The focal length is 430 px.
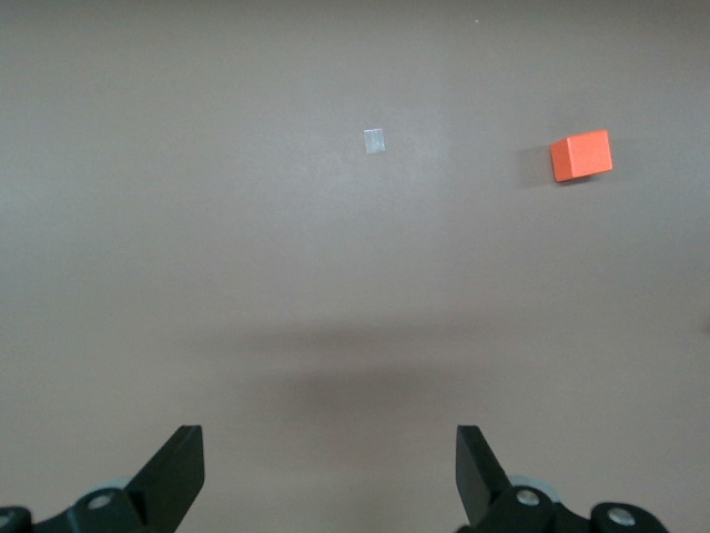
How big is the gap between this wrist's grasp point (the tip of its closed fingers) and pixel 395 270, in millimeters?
417

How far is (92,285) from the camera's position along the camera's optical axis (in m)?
0.576

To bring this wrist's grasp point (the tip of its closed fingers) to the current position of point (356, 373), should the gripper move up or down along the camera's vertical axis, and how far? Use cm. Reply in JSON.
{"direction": "down", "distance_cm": 7.6}

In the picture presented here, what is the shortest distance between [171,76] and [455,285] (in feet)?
1.515

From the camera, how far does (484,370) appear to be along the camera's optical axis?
58.2cm

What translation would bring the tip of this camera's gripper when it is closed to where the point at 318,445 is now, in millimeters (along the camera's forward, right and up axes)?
(427, -44, -178)

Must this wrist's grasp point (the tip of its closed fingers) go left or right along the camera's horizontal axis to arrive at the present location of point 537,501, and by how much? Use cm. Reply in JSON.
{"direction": "right", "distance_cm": 5.3}

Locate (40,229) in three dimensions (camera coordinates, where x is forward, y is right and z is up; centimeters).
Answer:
(57.0, -42.6, 5.6)

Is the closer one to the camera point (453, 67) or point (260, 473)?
point (453, 67)

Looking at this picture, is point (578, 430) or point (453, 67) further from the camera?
point (578, 430)

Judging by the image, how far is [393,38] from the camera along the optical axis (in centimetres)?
54.8

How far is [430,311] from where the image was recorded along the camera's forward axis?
57.6cm

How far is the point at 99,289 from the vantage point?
1.890 feet

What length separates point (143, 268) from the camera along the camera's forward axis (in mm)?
574

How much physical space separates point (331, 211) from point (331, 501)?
0.402 m

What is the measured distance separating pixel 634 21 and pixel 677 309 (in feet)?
1.242

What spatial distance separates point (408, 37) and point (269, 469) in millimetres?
607

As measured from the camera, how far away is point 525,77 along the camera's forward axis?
55.1 cm

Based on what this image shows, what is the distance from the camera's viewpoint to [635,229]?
56.6cm

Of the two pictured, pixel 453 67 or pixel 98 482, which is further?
pixel 98 482

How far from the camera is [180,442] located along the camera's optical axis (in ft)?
0.437

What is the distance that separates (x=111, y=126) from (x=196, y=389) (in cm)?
36.7

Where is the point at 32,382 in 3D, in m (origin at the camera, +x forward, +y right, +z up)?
(0.587, -0.449, -0.153)

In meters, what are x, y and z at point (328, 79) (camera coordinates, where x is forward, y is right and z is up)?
(0.553, -0.038, 0.248)
